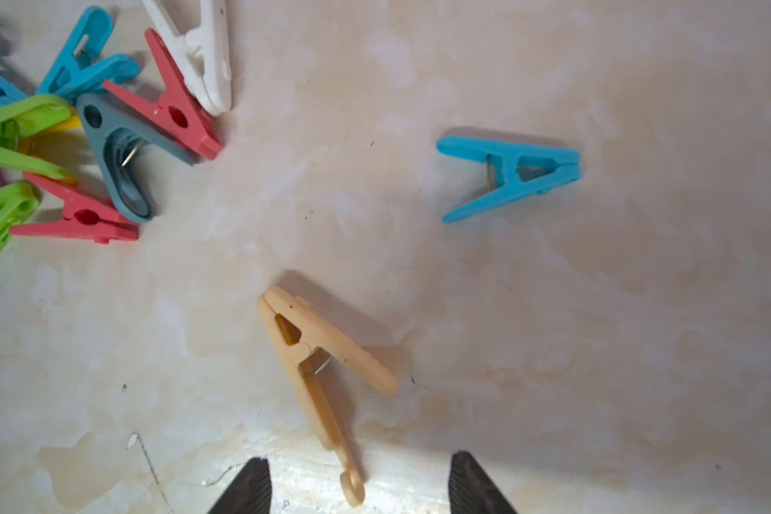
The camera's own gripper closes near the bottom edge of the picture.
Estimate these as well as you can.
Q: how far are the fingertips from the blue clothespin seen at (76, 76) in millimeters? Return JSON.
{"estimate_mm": 194}

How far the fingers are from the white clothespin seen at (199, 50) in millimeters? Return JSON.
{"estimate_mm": 165}

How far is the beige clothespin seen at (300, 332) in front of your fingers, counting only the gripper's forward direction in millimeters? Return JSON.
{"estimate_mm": 53}

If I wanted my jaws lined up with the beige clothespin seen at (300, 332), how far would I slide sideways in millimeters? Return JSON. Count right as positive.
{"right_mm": -26}

